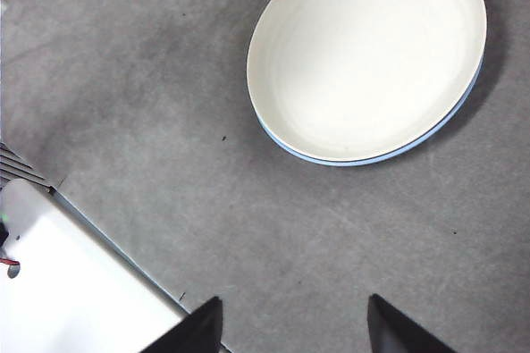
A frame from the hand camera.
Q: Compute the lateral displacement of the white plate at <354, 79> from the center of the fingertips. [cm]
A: right: 5.5
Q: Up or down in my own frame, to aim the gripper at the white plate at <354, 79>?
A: up
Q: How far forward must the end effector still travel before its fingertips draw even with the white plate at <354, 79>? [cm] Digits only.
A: 27.8
